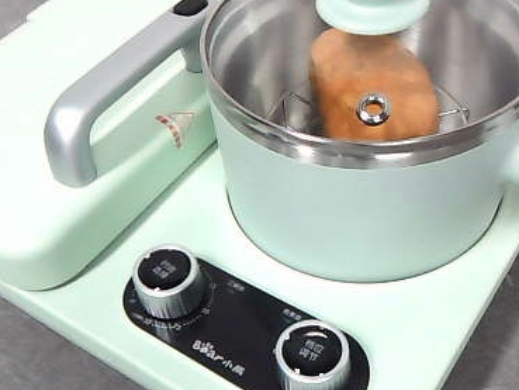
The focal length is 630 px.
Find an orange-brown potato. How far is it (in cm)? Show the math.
Pixel: (352, 65)
Edge pixels: (312, 84), (431, 84)
Apparent size = 431 − 312 = 119 px
Actual size ≈ 5.6 cm
Depth = focal length × actual size / apparent size = 630 × 5.6 / 119 = 29.6 cm
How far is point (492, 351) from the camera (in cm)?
35.5
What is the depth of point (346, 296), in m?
0.318
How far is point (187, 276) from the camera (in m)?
0.310
